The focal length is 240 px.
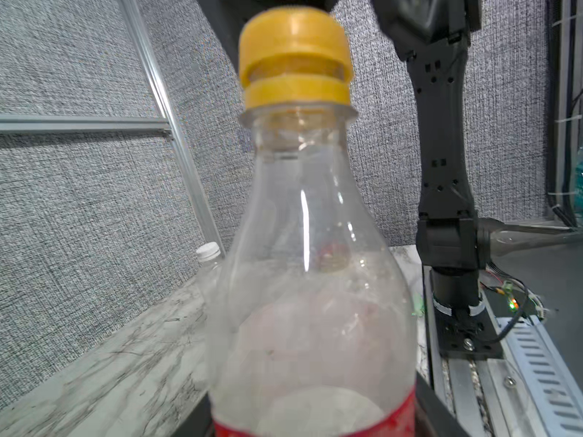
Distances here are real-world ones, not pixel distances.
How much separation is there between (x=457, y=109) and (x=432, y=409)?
0.296 m

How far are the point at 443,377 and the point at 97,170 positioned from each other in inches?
32.50

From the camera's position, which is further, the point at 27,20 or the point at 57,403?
the point at 27,20

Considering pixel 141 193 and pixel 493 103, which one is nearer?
pixel 493 103

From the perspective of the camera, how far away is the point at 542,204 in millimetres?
500

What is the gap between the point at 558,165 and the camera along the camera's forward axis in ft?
1.486

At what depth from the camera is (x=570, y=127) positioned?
429 millimetres

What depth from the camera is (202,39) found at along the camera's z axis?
2.295ft

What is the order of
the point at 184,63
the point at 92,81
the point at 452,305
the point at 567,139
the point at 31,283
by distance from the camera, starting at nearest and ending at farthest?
1. the point at 452,305
2. the point at 567,139
3. the point at 31,283
4. the point at 92,81
5. the point at 184,63

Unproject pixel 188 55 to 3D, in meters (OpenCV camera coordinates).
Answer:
(-0.285, -0.429, 0.732)

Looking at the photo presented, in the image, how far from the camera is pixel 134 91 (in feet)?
2.459

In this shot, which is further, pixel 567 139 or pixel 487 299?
pixel 567 139

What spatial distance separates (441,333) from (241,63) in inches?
14.83

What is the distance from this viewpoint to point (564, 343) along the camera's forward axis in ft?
0.813

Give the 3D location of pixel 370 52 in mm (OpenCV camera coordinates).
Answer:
(186, -363, 560)

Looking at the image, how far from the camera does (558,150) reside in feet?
1.468

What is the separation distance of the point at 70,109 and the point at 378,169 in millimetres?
748

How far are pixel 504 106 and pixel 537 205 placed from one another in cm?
22.7

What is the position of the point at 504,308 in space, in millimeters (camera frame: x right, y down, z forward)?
(311, 124, 322)

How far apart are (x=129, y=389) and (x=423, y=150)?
1.848ft

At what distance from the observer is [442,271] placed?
1.093 feet

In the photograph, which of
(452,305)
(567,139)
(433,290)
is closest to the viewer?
(452,305)

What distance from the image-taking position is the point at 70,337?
1.933 feet
